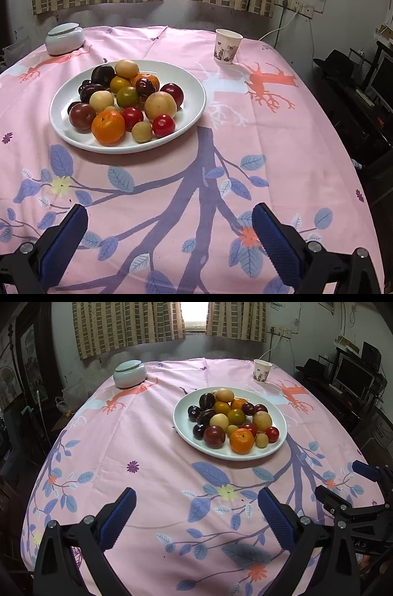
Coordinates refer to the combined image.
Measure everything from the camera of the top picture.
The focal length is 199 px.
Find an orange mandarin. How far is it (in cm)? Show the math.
Position in the image: (108, 126)
Edges: (96, 139), (120, 114)
Apparent size = sqrt((120 - 96)^2 + (139 - 114)^2) = 35 px
Real size ≈ 4.5 cm
Distance = focal length * real size / apparent size = 199 * 4.5 / 35 = 25.6 cm
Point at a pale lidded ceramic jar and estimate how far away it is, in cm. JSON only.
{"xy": [64, 39], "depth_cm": 48.1}
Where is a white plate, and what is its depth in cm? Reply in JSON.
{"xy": [193, 106], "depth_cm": 30.7}
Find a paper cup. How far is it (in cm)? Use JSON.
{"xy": [227, 45], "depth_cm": 43.1}
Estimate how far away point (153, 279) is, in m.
0.16
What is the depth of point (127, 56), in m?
0.48
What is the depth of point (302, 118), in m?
0.32
